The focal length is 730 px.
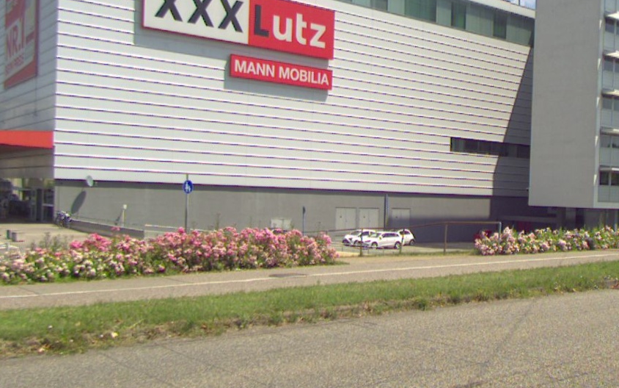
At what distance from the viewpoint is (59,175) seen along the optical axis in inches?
2167

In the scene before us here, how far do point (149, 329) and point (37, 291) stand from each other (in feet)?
12.1

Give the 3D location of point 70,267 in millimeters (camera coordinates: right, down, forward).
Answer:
(-4128, 1245, 13116)

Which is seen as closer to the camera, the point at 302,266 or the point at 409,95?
the point at 302,266

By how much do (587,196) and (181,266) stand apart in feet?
188

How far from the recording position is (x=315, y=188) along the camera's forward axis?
67661 mm

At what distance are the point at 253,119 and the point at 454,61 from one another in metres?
25.2

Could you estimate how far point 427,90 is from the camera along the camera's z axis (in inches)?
2945

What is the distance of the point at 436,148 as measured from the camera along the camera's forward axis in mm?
75556

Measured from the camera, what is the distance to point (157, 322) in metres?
8.47

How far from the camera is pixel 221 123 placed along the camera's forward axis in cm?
6207

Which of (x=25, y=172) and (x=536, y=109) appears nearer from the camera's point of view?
(x=25, y=172)

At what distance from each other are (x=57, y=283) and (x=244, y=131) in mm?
51280

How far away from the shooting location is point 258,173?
6407 cm

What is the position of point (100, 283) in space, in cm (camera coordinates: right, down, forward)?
(-340, 141, 1233)

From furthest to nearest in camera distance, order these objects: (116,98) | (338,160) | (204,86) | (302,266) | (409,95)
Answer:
1. (409,95)
2. (338,160)
3. (204,86)
4. (116,98)
5. (302,266)

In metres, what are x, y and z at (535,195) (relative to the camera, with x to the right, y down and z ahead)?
(22.10, 0.18, 69.49)

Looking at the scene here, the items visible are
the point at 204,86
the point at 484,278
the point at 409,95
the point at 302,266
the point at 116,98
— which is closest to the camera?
the point at 484,278

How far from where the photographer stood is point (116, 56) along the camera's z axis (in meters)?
57.2

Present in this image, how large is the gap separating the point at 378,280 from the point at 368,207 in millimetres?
59349

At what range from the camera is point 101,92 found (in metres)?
56.6

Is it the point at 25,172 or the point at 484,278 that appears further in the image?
the point at 25,172

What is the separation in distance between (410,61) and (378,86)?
487 cm
